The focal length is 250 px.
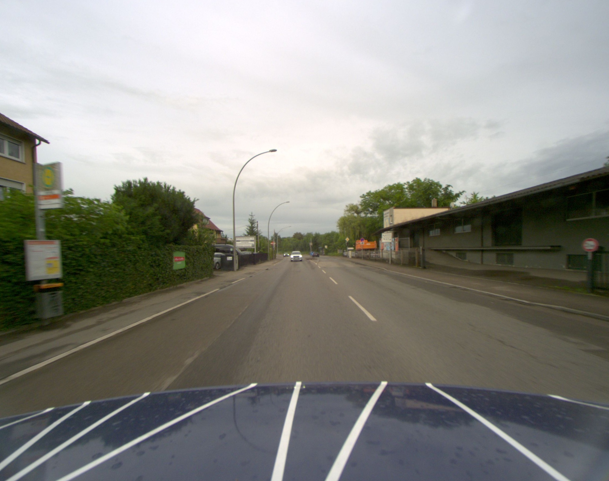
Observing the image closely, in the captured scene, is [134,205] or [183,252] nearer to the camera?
[134,205]

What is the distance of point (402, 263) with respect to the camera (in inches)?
921

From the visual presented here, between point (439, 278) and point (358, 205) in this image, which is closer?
point (439, 278)

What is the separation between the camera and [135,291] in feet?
28.0

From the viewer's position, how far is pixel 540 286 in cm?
1073

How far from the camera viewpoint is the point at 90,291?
6676 mm

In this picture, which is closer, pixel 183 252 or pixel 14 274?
pixel 14 274

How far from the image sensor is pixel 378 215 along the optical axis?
50.7m

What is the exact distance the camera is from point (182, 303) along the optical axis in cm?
848

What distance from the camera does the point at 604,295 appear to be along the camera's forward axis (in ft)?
27.0

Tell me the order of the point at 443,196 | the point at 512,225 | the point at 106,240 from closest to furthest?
the point at 106,240 → the point at 512,225 → the point at 443,196

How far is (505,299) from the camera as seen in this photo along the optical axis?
28.9 ft

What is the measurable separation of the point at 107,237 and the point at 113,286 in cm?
149

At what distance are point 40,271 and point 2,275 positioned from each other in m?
0.54

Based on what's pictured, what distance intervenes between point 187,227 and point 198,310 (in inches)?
252

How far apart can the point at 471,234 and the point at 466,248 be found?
1259mm

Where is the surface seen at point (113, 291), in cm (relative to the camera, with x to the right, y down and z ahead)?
(-584, 156, 751)

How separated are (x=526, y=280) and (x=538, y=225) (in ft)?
18.4

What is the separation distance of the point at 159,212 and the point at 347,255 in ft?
152

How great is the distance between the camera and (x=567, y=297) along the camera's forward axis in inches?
333

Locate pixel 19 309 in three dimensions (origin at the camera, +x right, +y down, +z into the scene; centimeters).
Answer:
(-591, 143, 503)

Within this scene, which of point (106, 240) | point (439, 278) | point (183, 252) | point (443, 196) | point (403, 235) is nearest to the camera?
point (106, 240)

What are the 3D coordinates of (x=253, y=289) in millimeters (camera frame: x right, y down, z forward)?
(-2341, 2256, 11280)
